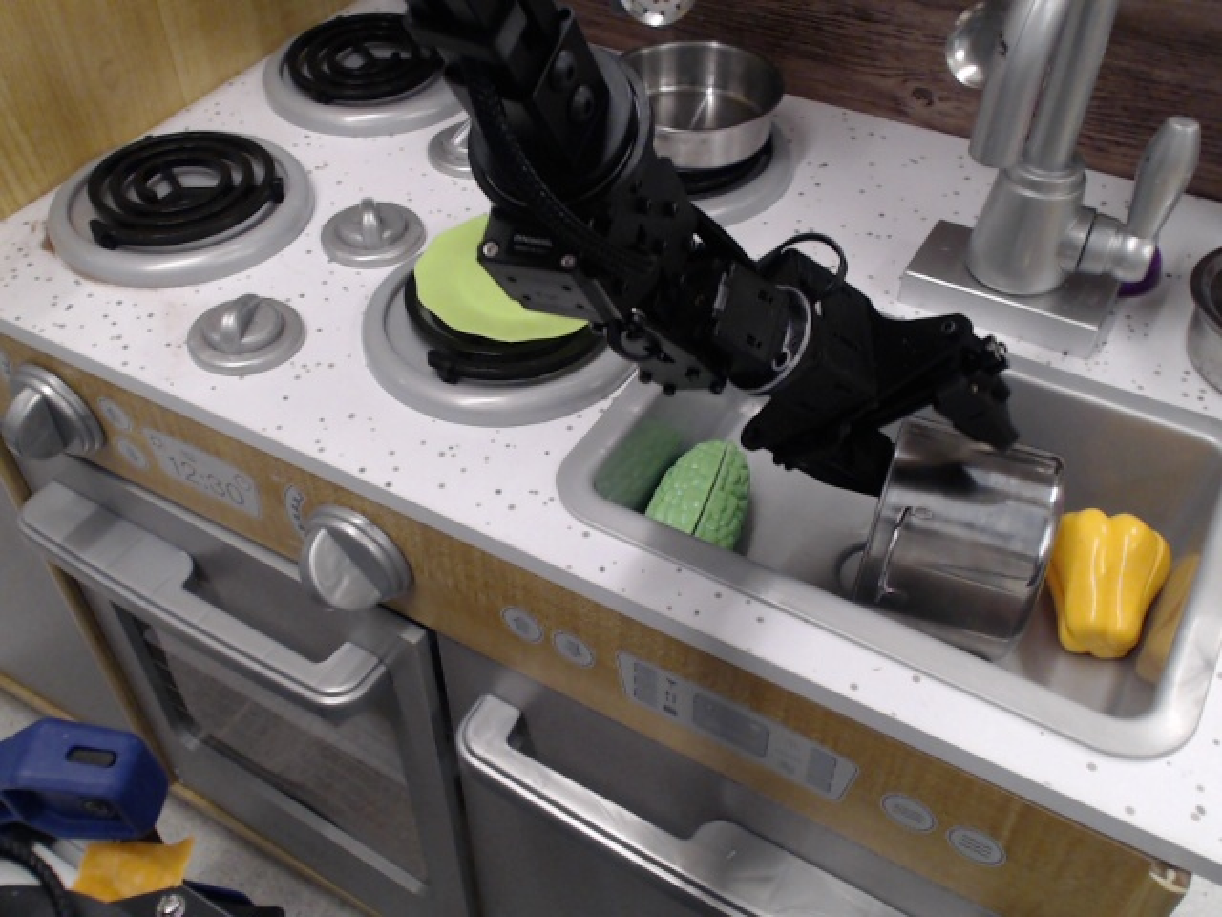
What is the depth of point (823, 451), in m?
0.45
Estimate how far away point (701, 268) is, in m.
0.38
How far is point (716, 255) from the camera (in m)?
0.39
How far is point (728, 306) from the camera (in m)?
0.38
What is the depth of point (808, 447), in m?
0.45
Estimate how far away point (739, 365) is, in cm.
39.0
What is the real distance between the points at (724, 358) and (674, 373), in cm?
1.8
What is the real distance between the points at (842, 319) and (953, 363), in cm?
4.1
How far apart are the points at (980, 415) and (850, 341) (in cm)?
5.5
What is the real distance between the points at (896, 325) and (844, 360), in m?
0.03
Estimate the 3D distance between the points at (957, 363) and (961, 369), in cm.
0.2
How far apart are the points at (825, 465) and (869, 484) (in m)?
0.03
